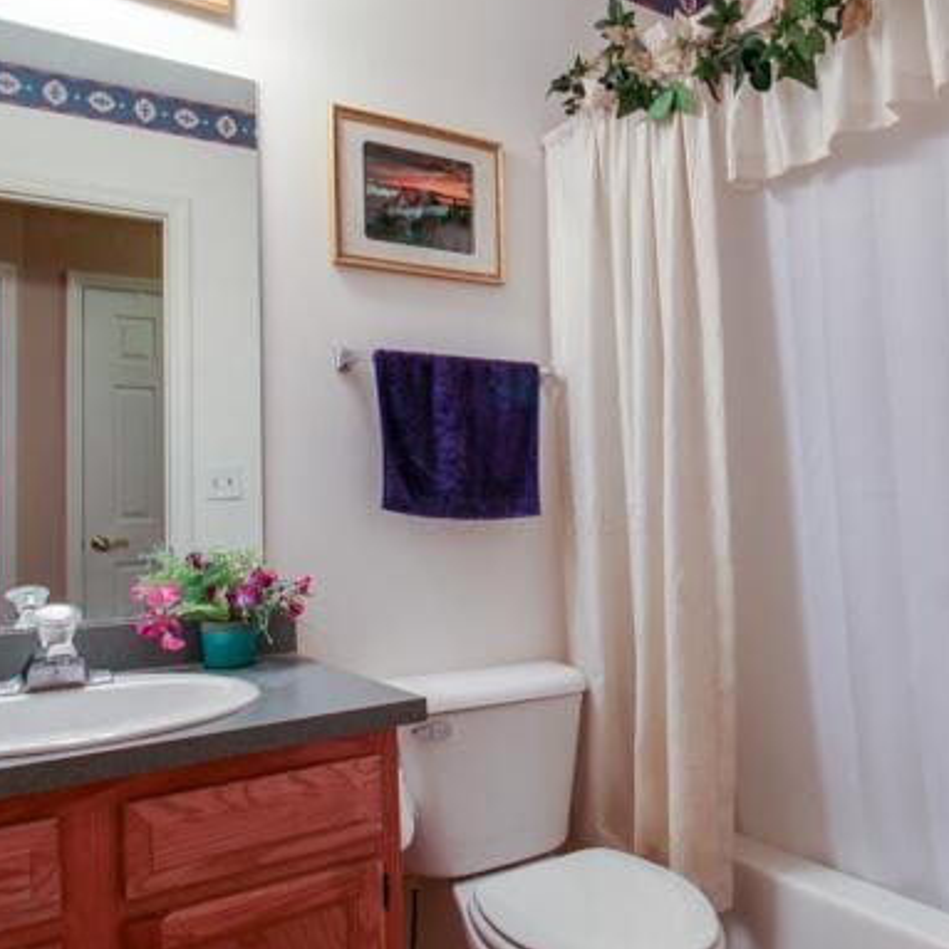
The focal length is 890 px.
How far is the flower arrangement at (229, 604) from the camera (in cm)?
156.5
